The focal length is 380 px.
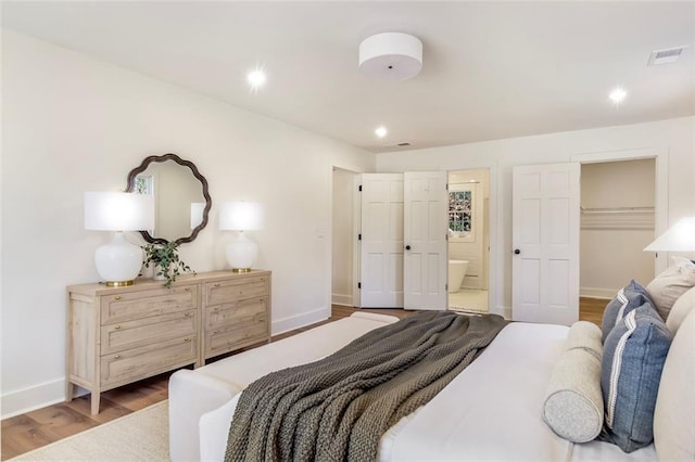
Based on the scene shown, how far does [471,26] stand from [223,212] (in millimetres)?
2467

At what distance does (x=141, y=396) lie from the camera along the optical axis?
267 cm

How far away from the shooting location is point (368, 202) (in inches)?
229

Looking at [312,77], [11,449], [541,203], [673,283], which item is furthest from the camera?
[541,203]

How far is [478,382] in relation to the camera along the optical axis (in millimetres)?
1517

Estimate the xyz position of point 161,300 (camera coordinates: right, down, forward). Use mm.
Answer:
(-1346, 506, 2779)

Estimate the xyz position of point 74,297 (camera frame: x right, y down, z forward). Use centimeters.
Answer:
(-184, 45, 259)

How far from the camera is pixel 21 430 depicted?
7.32ft

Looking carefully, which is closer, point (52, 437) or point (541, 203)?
point (52, 437)

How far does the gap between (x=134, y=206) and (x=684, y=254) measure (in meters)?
5.43

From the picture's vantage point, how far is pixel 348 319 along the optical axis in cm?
262

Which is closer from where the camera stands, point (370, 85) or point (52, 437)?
point (52, 437)

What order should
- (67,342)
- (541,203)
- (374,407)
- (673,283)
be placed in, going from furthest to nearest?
(541,203) → (67,342) → (673,283) → (374,407)

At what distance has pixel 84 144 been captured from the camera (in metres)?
2.73

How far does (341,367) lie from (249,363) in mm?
488

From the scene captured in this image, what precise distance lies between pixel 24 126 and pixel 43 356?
1504mm

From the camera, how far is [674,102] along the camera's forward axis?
3637 millimetres

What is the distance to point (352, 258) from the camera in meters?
5.95

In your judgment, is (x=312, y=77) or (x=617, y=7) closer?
(x=617, y=7)

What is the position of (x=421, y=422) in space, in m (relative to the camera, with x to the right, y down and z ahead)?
(0.23, 0.60, 1.20)

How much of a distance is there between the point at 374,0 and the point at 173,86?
2.04 m

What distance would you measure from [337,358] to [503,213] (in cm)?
420

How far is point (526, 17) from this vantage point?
2.20 metres
